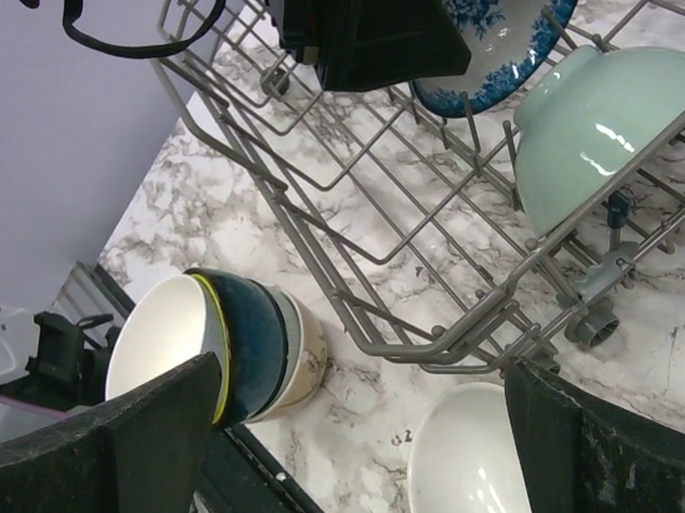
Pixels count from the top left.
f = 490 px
Looking down the gripper's axis, the fingertips are behind the blue-patterned white bowl at 509,38 by 231 millimeters.
The distance from the camera to the mint green bowl at 601,105 is 223 millimeters.
The side of the gripper that the round white ceramic bowl at 470,506 is on is the right.
Projected onto the approach axis, the distance from the fingertips to the round white ceramic bowl at 470,506 comes to 19 millimeters.
In the left-right direction, the blue-patterned white bowl at 509,38 is displaced from the claw by 86 millimeters right.
